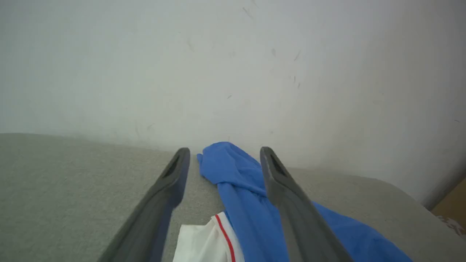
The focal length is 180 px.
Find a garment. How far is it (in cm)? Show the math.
Location: (208, 244)
Edge pixels: (178, 237), (236, 237)
Size in pixels = 236 - 178 = 58 px
Actual size: about 6.9 cm
Distance = focal length * actual size / size in pixels = 180 * 6.9 / 58 = 21.4 cm
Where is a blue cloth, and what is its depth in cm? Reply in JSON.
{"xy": [228, 166], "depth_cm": 32.4}
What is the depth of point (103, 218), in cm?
22.0
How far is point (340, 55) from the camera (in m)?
0.463
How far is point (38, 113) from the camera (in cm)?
44.9
